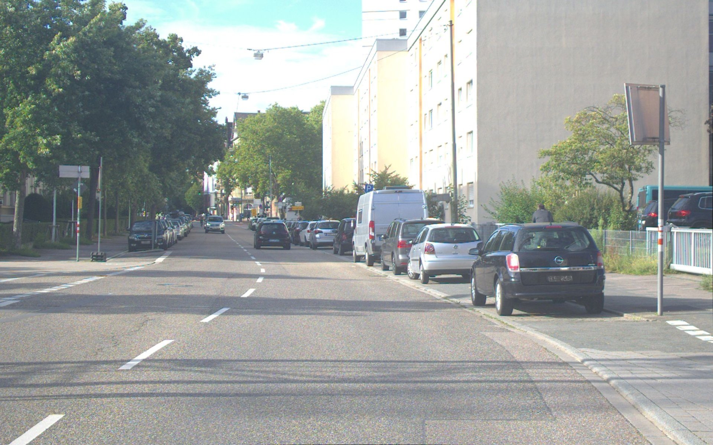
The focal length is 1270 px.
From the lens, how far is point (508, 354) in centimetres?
1459

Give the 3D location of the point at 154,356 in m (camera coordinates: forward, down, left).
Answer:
(13.73, 1.49, 2.16)

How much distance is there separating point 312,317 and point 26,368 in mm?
7561

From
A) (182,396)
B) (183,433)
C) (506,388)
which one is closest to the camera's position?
(183,433)

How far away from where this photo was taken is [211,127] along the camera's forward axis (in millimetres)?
72389

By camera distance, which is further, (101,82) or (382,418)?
(101,82)

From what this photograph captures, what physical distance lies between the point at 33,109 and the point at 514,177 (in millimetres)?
28918

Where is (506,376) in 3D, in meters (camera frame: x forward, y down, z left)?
(12.25, 1.52, -1.47)

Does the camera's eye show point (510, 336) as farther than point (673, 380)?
Yes

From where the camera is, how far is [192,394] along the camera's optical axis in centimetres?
1060

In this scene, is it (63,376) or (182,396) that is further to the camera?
(63,376)

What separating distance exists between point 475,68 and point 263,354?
192 feet

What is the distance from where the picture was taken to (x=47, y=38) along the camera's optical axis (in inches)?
1827

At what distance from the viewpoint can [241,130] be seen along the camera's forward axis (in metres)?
73.7

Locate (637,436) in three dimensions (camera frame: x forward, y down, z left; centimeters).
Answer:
(860, 147, -191)

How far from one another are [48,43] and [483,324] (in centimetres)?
3170

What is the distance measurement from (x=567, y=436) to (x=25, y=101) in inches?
1607

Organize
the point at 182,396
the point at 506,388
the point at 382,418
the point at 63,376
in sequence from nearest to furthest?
1. the point at 382,418
2. the point at 182,396
3. the point at 506,388
4. the point at 63,376

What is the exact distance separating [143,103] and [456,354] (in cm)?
3538

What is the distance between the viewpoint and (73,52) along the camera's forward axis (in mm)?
45081

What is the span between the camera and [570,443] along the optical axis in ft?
27.2

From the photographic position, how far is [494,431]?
881 cm

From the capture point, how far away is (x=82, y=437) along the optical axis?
8577mm
